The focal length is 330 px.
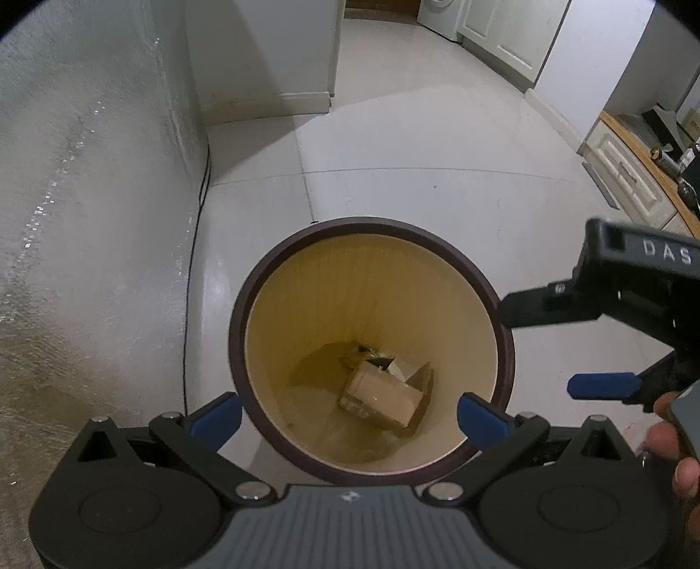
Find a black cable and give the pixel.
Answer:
(192,262)

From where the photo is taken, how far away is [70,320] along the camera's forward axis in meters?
0.19

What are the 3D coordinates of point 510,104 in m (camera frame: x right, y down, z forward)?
(0.746, -0.993, 1.134)

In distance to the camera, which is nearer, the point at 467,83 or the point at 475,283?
the point at 475,283

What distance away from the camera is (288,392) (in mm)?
489

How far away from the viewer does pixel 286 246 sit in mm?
285

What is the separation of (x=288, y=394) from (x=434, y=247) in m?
0.31

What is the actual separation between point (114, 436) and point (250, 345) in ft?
0.64

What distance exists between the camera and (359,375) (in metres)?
0.38

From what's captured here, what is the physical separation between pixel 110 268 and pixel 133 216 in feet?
0.30

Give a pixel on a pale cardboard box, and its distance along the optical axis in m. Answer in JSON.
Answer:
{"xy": [381, 394], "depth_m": 0.374}

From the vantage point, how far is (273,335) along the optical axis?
1.127ft

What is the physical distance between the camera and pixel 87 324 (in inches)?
8.66

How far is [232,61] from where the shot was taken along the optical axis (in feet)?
2.06

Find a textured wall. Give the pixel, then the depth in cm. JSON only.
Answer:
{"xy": [88, 219], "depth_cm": 22.1}

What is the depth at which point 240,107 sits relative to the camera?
76.6 centimetres

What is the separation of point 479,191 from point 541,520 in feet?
2.86

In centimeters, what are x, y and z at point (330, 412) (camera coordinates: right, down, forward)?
(-2.9, 14.1, 48.5)

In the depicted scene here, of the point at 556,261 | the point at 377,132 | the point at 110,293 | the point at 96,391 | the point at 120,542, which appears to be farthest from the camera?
the point at 377,132

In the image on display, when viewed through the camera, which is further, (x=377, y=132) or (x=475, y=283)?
(x=377, y=132)

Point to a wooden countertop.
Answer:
[645,156]
